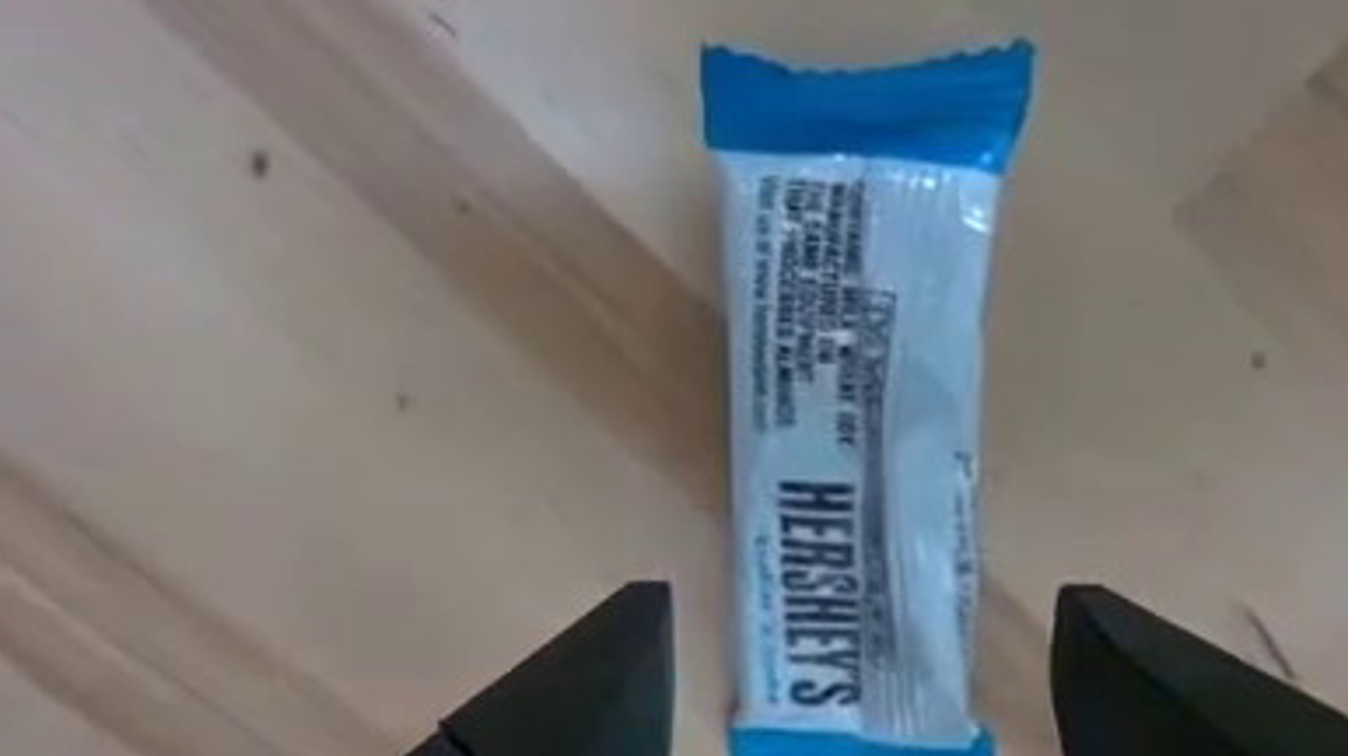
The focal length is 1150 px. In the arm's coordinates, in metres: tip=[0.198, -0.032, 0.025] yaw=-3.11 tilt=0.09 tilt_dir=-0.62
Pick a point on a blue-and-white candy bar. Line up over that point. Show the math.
Blue-and-white candy bar: at (863, 516)
Spot straight below the gripper: (891, 557)
Offset right in the image ≈ -0.004 m
Offset up in the image ≈ 0.005 m
Image right, in the arm's axes = (cos(yaw), sin(yaw)) = (cos(-3.11), sin(-3.11)) = (-1.000, -0.032)
Image up, in the arm's axes = (-sin(yaw), cos(yaw)) = (0.032, -1.000)
Move = offset right * image right + offset up * image up = -0.004 * (-1.000, -0.032) + 0.005 * (0.032, -1.000) = (0.004, -0.005) m
New position = tip + move = (0.198, -0.032) + (0.004, -0.005) = (0.202, -0.037) m
Length of the move = sqrt(0.004^2 + (-0.005)^2) = 0.006 m
Lined up before the move (within 0.02 m)? 0.006 < 0.02, so yes
